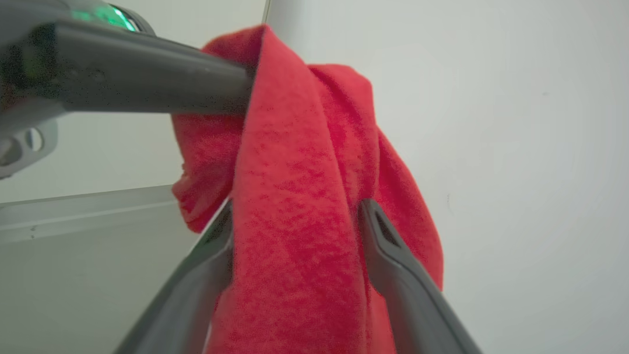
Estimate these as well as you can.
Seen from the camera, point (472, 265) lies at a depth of 563 mm.
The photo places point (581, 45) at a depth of 415 mm.
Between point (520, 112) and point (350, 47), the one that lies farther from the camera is point (350, 47).
